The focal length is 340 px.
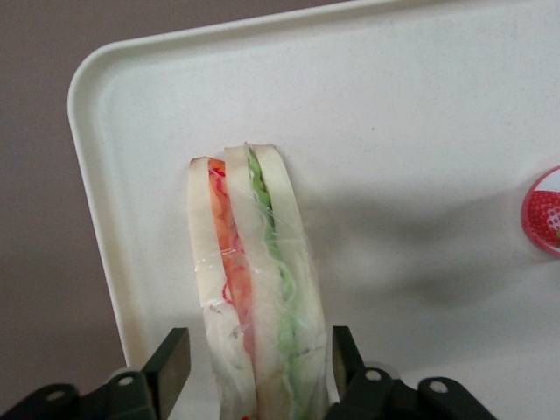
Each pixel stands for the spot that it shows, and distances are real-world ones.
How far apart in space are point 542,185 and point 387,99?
0.301ft

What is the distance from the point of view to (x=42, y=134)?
189 mm

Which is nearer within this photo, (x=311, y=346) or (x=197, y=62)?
(x=311, y=346)

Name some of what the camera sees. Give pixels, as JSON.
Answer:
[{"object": "clear-wrapped triangular white-bread sandwich", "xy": [255, 290]}]

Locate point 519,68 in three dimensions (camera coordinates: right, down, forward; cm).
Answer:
(11.8, -7.3, 16.9)

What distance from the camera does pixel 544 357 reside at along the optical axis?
19.2 cm

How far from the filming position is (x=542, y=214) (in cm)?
17.1

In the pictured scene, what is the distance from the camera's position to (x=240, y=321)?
0.427ft

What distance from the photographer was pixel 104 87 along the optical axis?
0.179 meters

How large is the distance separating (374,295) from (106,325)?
161 mm

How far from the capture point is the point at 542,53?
0.167 meters

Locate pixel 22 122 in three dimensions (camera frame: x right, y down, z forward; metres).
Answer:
(-0.146, -0.052, 0.189)

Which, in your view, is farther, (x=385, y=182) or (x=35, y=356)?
(x=35, y=356)

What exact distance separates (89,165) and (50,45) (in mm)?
69

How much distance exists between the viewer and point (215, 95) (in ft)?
0.583

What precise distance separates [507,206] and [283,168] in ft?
0.398

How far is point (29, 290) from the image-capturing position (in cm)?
20.4
